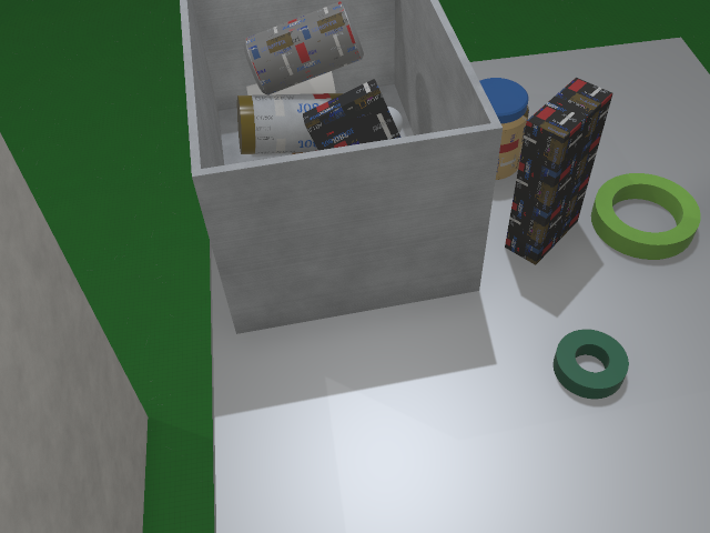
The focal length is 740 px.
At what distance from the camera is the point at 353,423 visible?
0.69 meters

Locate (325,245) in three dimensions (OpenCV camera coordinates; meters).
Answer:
(-0.027, -0.019, 0.684)

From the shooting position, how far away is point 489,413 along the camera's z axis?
0.69 meters

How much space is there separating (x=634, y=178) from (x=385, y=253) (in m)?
0.34

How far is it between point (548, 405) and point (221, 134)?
541 millimetres

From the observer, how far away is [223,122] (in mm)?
980

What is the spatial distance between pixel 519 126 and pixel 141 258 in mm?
1389

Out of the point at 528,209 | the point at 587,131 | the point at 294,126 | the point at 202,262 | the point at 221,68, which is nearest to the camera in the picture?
the point at 587,131

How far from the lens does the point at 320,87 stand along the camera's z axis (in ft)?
2.94

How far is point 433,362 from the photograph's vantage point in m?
0.73

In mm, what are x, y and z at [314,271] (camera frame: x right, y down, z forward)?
(-39, 5, 709)

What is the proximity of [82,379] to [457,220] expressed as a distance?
2.722 ft

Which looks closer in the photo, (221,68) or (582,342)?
(582,342)

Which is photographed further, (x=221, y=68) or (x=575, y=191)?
(x=221, y=68)

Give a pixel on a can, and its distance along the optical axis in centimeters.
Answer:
(303, 48), 79.3 centimeters

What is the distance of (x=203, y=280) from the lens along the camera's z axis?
192.5 centimetres

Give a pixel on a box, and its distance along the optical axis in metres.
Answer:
[556, 168], 0.695 metres

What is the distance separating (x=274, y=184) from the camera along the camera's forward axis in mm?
615

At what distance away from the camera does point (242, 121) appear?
80.1 cm
